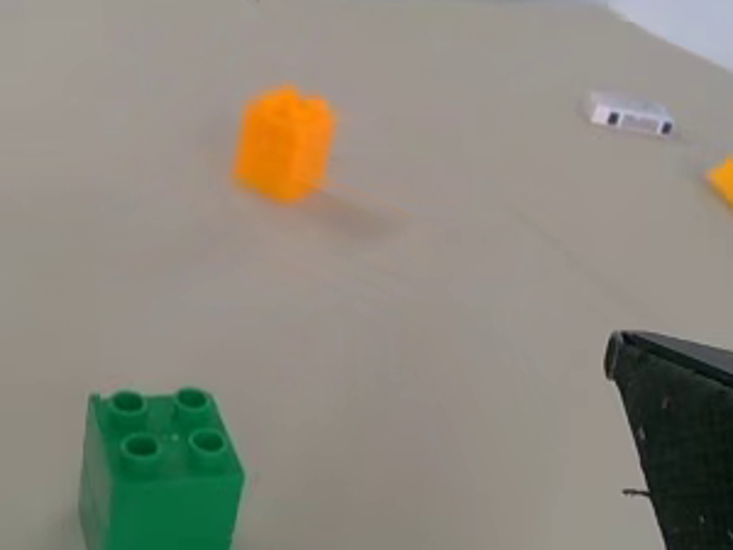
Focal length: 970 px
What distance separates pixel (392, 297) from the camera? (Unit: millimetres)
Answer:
386 millimetres
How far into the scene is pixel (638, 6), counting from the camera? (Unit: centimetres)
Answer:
95.2 centimetres
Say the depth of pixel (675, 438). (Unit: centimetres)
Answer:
9.5 centimetres
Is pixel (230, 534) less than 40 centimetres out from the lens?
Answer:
yes
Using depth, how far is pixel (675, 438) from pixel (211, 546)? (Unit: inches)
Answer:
6.3 inches
